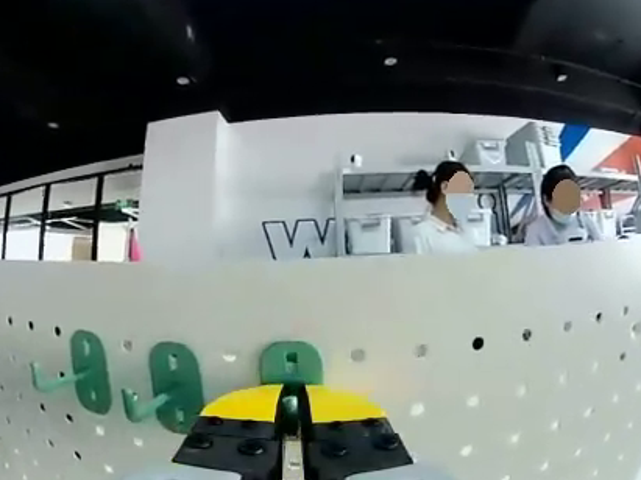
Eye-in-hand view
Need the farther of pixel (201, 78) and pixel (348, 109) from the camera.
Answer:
pixel (348, 109)
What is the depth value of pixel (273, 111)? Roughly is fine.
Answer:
2.8 m
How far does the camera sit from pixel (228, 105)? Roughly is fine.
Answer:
2.7 m
